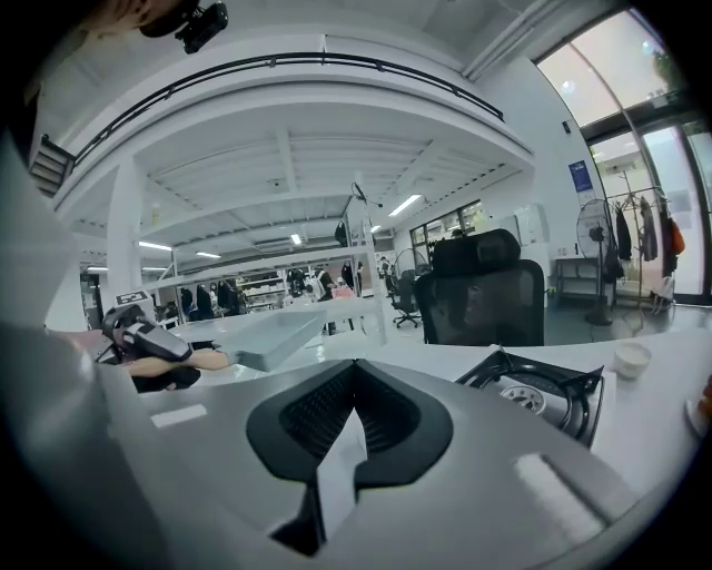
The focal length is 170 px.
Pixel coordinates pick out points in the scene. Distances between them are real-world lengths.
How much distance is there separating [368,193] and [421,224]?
1.871m

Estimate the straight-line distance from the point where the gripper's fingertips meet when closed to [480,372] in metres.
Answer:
0.267

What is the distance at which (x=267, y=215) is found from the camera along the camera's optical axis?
125.0cm

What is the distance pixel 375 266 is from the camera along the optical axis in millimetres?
1136

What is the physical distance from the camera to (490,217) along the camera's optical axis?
2.651m

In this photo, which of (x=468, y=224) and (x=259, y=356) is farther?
(x=468, y=224)

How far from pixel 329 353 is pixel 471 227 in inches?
165.00

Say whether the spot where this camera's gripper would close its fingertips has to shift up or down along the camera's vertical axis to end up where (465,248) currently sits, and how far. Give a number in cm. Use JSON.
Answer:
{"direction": "up", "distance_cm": 17.6}

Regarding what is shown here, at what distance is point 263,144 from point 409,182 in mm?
2305

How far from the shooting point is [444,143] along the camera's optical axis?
5.355ft

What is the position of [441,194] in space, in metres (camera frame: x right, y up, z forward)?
(2.105, 2.131, 3.711)

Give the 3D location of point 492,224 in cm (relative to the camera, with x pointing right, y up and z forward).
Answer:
(254.5, 103.3, 259.1)

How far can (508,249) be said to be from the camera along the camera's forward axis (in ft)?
1.663

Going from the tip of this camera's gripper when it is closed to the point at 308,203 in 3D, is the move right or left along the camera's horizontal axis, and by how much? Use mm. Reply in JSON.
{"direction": "left", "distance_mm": 362}

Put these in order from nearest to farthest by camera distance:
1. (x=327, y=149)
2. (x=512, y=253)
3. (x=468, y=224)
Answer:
(x=512, y=253) < (x=327, y=149) < (x=468, y=224)

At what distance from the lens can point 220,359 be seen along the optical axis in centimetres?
19.0

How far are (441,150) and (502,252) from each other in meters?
2.120

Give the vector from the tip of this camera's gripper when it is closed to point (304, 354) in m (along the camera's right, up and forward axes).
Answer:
(-0.430, -0.571, 1.184)

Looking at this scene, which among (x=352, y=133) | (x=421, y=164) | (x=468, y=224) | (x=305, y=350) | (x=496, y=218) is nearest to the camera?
(x=305, y=350)

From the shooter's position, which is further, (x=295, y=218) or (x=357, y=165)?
(x=357, y=165)

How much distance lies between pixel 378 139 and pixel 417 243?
9.972ft

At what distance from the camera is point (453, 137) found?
1.476m

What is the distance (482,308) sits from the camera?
0.540 metres

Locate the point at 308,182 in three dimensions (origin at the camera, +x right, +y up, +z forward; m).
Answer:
(-0.811, 1.629, 2.539)

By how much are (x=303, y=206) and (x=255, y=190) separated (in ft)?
6.368

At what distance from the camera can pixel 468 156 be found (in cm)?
213.7

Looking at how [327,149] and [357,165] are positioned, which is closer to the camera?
[327,149]
